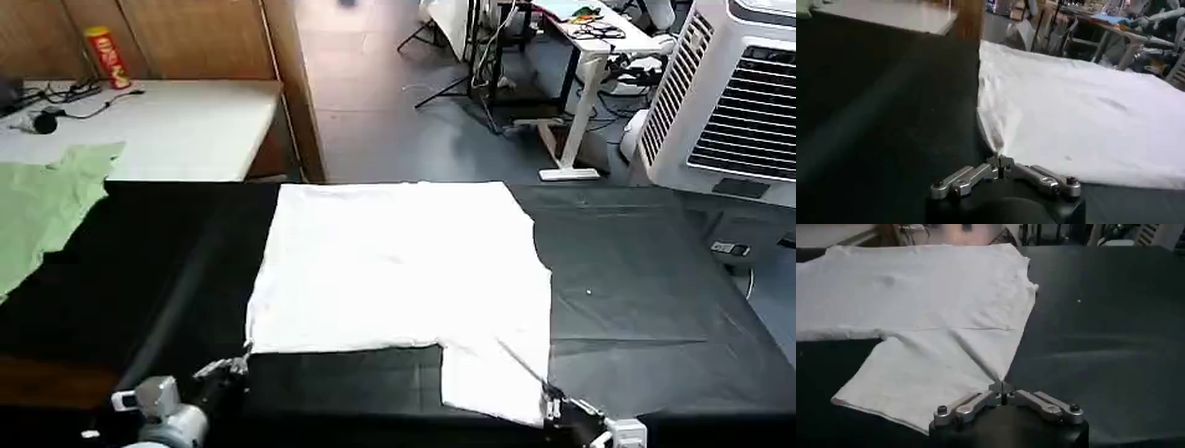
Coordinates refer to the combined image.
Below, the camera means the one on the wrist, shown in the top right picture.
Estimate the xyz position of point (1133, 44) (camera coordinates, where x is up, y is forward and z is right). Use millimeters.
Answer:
(542, 1601, 1163)

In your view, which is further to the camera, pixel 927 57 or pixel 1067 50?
pixel 1067 50

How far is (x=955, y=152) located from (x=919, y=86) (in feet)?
0.524

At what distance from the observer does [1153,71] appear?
9.220ft

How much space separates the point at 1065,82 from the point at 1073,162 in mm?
254

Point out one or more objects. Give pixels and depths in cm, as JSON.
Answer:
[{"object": "cloth", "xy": [1082, 115], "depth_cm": 36.0}]

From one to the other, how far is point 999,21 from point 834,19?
5231 millimetres

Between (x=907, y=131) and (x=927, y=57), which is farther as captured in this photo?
(x=927, y=57)

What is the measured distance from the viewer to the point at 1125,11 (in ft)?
8.600

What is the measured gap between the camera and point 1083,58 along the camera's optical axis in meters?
3.754

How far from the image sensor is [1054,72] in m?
0.502

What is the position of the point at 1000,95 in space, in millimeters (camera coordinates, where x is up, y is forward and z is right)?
(31, 364, 20)

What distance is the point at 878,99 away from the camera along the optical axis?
0.294 m

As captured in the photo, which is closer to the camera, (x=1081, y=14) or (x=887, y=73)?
(x=887, y=73)

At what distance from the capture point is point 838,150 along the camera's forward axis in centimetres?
21.2

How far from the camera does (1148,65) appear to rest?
2899 mm

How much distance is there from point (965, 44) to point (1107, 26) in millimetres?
1651

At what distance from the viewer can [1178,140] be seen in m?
0.345
